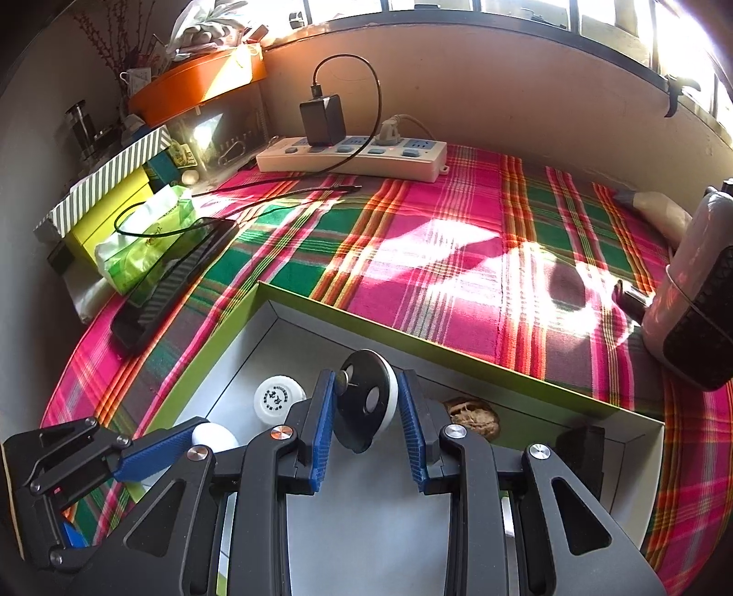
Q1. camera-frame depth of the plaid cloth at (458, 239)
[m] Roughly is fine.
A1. 0.21 m

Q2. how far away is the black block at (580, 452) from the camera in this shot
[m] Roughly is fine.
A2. 0.08 m

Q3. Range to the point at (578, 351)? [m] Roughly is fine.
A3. 0.14 m

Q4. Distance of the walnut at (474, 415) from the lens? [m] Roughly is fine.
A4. 0.10 m

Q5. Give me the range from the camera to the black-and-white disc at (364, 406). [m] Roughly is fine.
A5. 0.10 m

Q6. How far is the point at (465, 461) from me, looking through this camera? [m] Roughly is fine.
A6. 0.06 m

